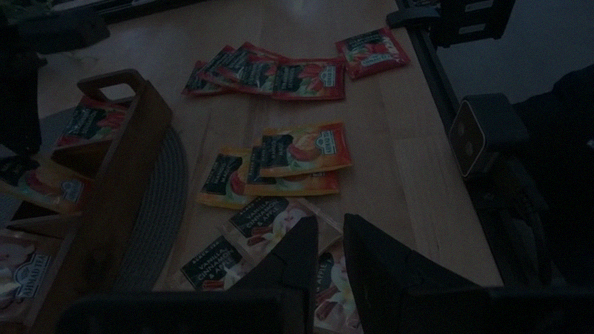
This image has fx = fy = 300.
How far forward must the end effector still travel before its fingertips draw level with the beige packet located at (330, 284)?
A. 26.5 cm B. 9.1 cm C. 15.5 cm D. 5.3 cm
D.
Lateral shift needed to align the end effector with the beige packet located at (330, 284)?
Right: 0.9 cm.
